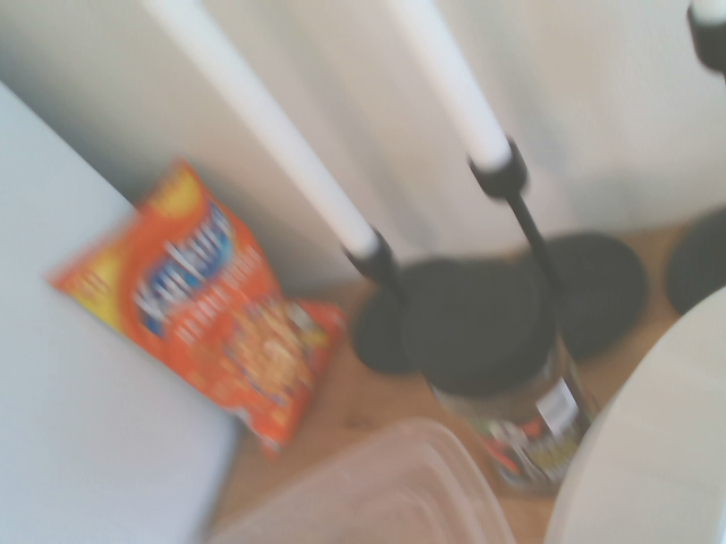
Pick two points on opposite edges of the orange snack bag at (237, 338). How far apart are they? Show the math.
Real span ≈ 18.9 cm
Edges: (122, 226), (305, 404)
Span in pixels = √((305 − 122)² + (404 − 226)²) = 255 px
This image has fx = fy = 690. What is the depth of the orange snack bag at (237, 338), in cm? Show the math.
Depth = focal length × real span ÷ span in pixels = 690 × 18.9 ÷ 255 = 51.1 cm
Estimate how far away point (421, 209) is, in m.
0.504
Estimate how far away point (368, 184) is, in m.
0.498
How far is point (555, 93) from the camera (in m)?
0.402
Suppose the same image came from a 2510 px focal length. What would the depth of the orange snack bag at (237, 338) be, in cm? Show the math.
Depth = focal length × real span ÷ span in pixels = 2510 × 18.9 ÷ 255 = 186.0 cm
